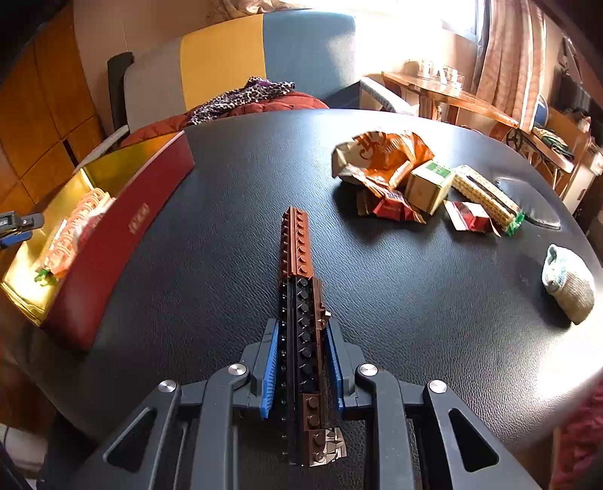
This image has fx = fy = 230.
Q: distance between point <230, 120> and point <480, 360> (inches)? 20.8
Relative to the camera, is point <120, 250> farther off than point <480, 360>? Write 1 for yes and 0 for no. 1
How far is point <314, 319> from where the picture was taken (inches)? 4.3
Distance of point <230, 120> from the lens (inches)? 15.5
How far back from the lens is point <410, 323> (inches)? 5.2
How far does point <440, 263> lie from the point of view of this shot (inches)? 6.2
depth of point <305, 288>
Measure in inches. 4.9
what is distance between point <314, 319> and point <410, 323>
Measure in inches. 2.7
